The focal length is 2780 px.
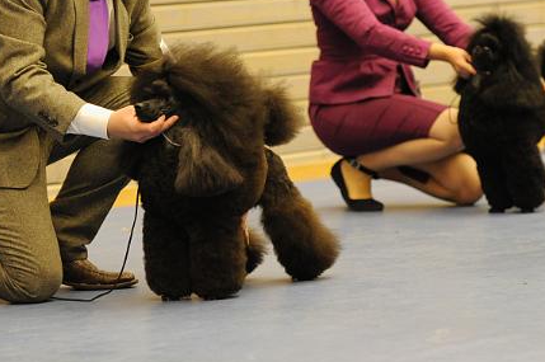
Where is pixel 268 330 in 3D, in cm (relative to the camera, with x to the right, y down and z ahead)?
(-1, 29, 531)

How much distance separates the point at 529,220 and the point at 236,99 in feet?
7.74

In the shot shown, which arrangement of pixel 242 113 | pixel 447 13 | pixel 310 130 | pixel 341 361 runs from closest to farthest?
pixel 341 361 → pixel 242 113 → pixel 447 13 → pixel 310 130

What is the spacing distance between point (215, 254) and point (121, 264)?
1.35 metres

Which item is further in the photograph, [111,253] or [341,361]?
[111,253]

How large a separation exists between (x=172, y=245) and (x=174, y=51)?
413 millimetres

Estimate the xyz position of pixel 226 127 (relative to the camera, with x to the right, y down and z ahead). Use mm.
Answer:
(-94, -110, 5726)

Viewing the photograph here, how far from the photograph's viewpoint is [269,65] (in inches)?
432

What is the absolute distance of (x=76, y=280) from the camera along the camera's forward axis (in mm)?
6551

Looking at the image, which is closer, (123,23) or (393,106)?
(123,23)

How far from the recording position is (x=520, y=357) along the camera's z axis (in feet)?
15.4

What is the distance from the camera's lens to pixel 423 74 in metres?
11.7

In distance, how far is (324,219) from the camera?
338 inches

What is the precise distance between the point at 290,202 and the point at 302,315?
707mm

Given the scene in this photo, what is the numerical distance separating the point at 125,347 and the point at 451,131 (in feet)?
12.1

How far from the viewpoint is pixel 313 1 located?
8.85m

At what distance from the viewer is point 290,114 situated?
20.1ft

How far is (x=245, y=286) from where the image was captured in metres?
6.32

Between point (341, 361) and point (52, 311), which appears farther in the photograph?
point (52, 311)

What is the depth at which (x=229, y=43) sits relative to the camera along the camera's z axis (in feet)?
35.5

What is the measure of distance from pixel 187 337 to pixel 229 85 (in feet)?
2.27

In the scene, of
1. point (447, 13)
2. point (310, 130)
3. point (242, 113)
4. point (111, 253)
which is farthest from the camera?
point (310, 130)

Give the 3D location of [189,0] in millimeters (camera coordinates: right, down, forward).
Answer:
(-316, -690, 10635)
